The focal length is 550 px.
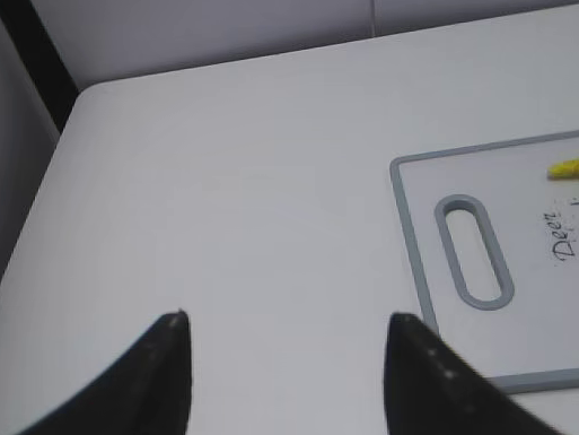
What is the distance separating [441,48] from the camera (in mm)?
621

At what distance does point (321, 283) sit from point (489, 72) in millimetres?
303

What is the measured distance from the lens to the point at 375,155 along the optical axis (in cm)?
52.8

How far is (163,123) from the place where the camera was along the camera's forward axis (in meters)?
0.623

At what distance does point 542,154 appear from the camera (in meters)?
0.485

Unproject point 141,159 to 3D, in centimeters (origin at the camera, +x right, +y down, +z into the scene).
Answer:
(-15.8, -6.1, 58.7)

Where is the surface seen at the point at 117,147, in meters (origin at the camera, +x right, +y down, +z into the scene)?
(-0.190, -0.078, 0.609)

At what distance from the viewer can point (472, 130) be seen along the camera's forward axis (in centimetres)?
52.6

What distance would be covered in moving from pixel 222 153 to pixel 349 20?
24.2 centimetres

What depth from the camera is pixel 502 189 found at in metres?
0.468

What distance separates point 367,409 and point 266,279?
5.21 inches

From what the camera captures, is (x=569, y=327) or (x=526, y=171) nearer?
(x=569, y=327)

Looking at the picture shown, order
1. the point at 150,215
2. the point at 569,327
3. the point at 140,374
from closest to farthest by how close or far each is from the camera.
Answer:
the point at 140,374, the point at 569,327, the point at 150,215

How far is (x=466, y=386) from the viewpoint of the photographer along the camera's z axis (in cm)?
8.8

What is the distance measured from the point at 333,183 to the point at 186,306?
0.570 ft

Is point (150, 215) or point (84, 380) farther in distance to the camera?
point (150, 215)

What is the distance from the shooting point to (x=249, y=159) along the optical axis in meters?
0.555

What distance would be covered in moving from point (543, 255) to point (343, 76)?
0.993 ft

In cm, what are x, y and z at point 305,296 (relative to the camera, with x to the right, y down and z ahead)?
(1.2, 6.2, 43.7)

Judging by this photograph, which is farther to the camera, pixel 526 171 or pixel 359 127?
pixel 359 127

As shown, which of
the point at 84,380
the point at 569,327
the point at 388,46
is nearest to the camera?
the point at 569,327

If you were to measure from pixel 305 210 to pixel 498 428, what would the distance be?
0.423 meters

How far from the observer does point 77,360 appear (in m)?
0.437
